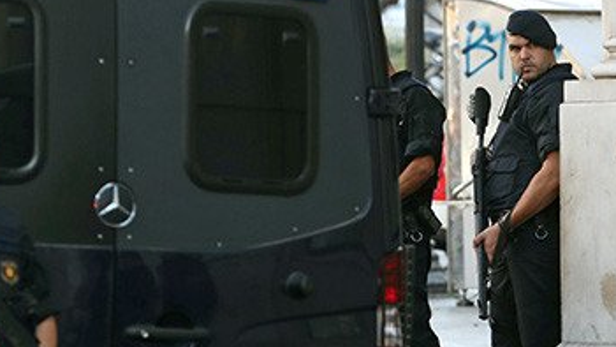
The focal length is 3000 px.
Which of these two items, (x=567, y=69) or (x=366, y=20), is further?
(x=567, y=69)

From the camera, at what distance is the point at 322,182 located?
8.00 meters

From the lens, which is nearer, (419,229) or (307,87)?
(307,87)

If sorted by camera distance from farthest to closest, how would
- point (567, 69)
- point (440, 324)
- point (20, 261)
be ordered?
1. point (440, 324)
2. point (567, 69)
3. point (20, 261)

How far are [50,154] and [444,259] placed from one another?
35.6 m

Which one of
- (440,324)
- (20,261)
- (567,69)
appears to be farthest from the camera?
(440,324)

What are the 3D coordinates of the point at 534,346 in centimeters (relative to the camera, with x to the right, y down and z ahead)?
(93, 71, 1231)

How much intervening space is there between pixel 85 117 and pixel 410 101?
228 inches

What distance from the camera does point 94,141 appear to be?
25.1 feet

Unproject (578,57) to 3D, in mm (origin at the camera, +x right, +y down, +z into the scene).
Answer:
(2149, -924, 24011)

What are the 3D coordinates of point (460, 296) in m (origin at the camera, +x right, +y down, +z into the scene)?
(1.62, 1.31, 31.95)

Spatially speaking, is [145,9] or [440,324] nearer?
[145,9]

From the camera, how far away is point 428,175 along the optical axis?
13.1 meters

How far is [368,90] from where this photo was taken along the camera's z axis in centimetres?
808

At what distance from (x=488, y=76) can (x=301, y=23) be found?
20.8 metres

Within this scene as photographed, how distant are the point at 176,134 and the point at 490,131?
61.1ft

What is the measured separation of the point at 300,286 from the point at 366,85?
1.93ft

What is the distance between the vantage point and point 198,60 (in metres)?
7.82

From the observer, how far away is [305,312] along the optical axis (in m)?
7.96

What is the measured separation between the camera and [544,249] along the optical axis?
1225 cm

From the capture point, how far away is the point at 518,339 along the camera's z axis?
1258cm

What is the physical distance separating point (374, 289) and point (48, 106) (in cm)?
108

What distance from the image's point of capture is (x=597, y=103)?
38.9 feet
